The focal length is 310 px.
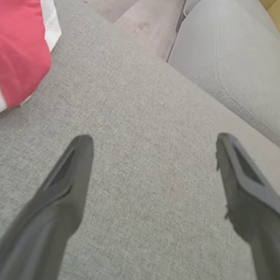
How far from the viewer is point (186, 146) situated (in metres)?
0.286

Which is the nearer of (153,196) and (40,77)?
(40,77)

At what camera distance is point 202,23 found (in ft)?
3.499

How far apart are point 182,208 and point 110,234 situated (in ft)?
0.218

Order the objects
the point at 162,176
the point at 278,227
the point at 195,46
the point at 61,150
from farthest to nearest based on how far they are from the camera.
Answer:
the point at 195,46 > the point at 162,176 > the point at 61,150 > the point at 278,227

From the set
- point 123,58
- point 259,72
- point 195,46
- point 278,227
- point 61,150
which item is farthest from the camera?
point 195,46

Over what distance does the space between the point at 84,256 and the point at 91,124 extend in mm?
97

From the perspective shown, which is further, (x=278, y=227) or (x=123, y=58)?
(x=123, y=58)

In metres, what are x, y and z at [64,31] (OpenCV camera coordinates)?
(-0.074, -0.106, 0.301)

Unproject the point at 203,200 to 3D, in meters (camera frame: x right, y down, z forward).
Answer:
(0.051, 0.048, 0.248)

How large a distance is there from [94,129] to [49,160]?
48mm

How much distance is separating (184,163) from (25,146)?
13.2 centimetres

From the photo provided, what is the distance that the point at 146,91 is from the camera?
12.22 inches

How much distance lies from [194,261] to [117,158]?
0.282 feet

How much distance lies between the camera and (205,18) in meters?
1.111

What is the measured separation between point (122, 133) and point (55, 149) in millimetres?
61

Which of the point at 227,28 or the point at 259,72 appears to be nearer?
the point at 259,72

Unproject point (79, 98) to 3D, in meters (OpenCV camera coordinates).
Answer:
(-0.047, -0.033, 0.244)

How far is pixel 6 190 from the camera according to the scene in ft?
0.546

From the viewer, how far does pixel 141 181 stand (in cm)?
22.3

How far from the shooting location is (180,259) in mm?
201

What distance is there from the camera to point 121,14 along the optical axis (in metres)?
1.437

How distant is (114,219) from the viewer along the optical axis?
0.631 feet
